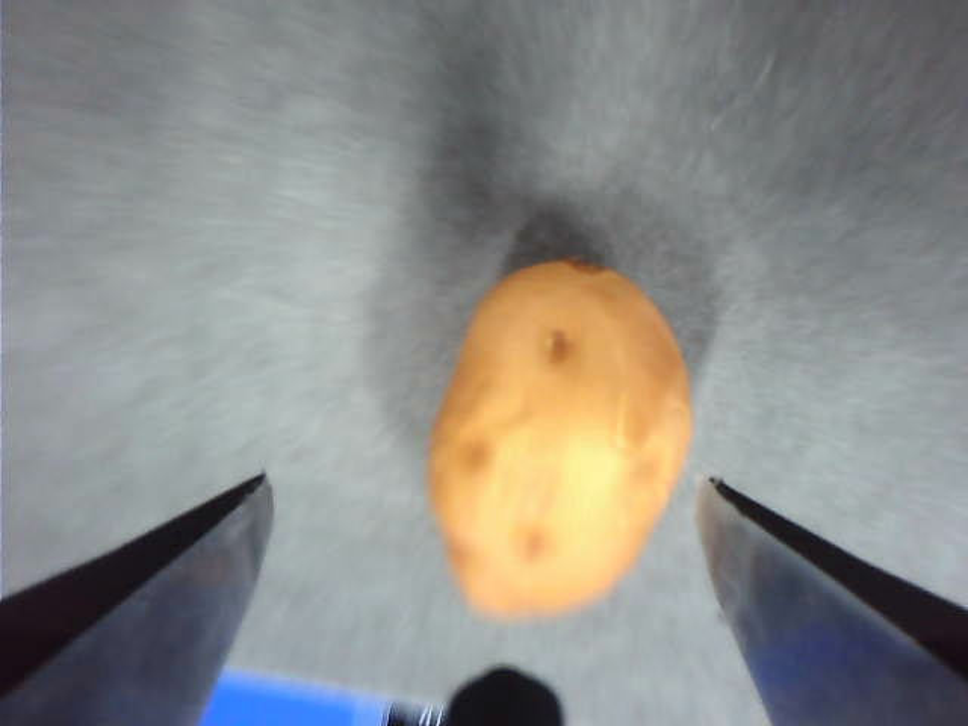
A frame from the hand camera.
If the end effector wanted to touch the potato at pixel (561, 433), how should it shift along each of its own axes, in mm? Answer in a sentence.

The gripper-frame move from the fingertips to the potato at pixel (561, 433) is 15 mm right, 0 mm up and 25 mm forward.

